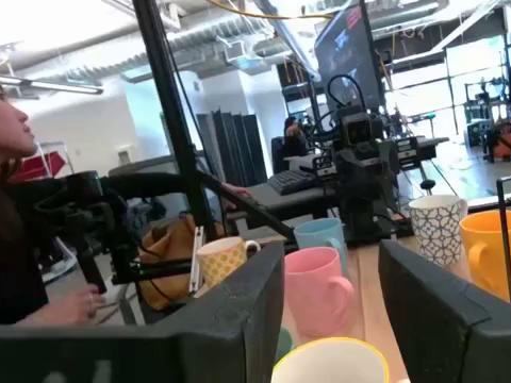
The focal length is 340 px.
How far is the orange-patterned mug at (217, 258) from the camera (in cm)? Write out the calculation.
Actual span ≈ 8.9 cm
Edge pixels: (201, 271), (243, 240)
Span in the image = √((243 − 201)² + (271 − 240)²) = 52 px
Distance = focal length × actual span ÷ span in the image = 340 × 8.9 ÷ 52 = 58.2 cm
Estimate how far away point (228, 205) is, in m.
0.894
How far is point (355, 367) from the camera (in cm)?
25.8
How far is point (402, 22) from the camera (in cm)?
468.5
